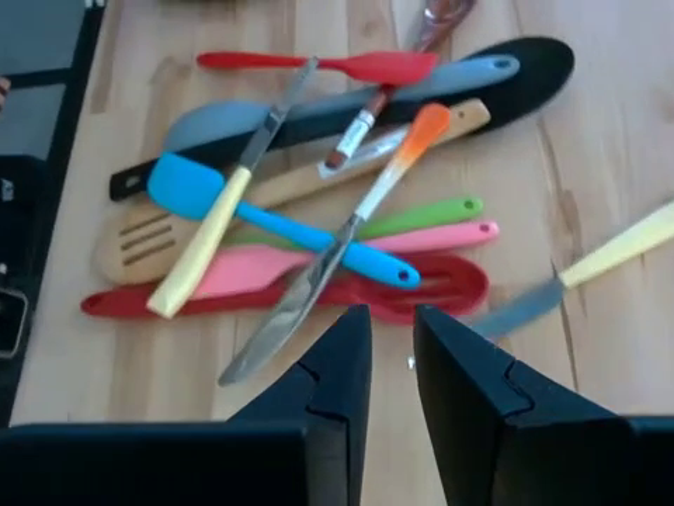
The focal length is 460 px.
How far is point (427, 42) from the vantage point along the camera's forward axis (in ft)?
1.194

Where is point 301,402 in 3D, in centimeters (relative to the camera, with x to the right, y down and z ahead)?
(-0.5, 2.0, 6.2)

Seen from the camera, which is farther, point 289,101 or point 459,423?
point 289,101

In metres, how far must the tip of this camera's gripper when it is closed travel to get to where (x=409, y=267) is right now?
0.174

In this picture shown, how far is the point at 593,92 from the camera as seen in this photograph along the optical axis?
12.83 inches

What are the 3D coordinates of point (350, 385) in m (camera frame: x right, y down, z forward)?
(0.002, 0.019, 0.067)

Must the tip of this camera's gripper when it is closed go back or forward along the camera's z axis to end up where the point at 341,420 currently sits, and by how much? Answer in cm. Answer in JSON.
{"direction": "back", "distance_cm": 5.0}

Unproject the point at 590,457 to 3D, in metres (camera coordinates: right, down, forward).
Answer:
(0.024, 0.019, 0.042)

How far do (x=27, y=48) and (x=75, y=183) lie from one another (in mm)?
1679

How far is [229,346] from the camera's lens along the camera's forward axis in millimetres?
302

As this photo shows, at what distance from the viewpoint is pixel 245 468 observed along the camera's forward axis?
3.4 cm

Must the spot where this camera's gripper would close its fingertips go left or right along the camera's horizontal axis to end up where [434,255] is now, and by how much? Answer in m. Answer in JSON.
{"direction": "right", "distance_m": 0.048}

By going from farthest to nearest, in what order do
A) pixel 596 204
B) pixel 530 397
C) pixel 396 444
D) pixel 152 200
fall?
pixel 152 200
pixel 596 204
pixel 396 444
pixel 530 397

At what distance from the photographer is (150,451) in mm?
34

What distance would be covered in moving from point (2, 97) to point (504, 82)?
176.4 cm

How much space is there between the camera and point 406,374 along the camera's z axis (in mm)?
277

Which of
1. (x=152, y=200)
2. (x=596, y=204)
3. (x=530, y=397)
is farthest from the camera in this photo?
(x=152, y=200)

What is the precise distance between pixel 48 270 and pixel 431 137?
11.59 inches

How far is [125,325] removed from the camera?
1.048 ft

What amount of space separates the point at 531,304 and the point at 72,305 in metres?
0.313

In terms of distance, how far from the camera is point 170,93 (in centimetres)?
38.7

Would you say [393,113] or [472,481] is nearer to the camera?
[472,481]

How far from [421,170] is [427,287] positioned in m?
0.090

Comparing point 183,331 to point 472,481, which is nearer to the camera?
point 472,481

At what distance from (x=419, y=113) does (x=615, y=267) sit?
0.540 feet

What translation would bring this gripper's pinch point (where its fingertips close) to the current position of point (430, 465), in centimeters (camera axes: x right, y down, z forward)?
(3.8, 10.3, 14.8)

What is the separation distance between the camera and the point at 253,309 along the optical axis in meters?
0.308
